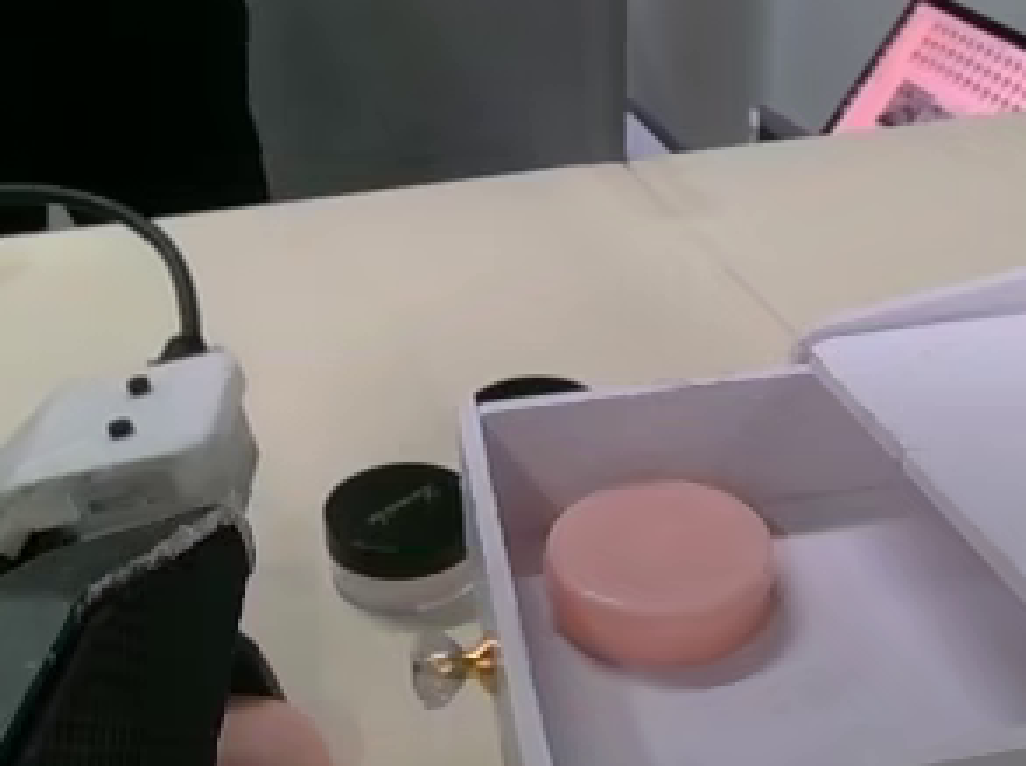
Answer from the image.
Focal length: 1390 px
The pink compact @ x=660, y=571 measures 51 mm across.
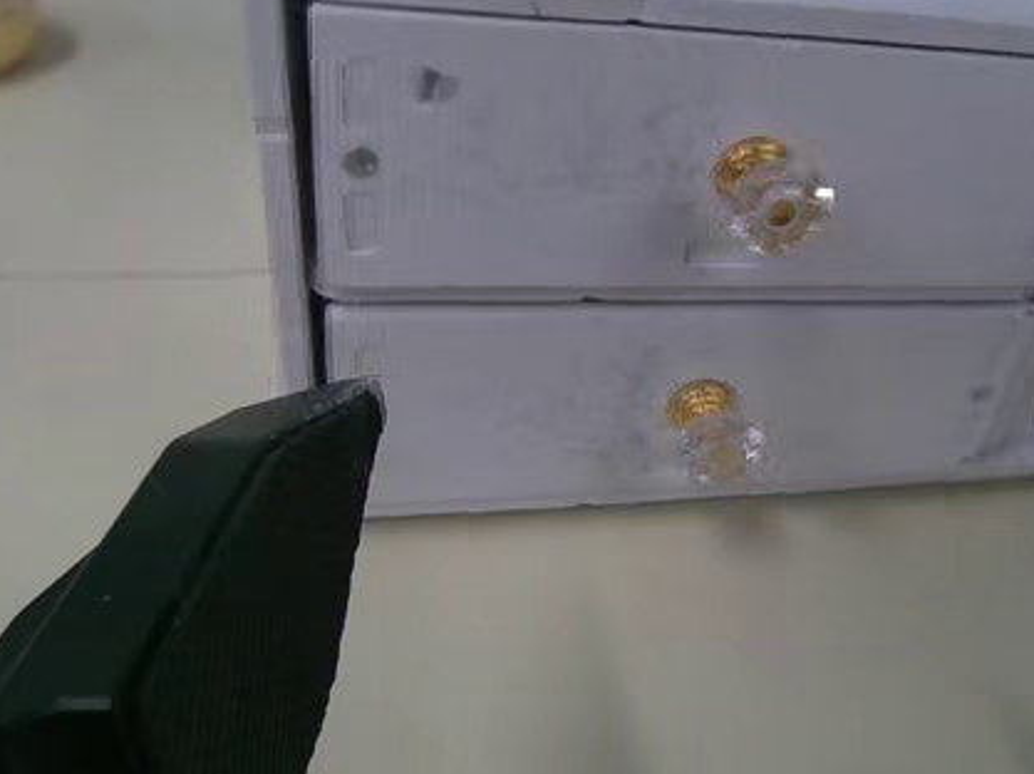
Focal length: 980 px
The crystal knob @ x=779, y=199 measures 21 mm across.
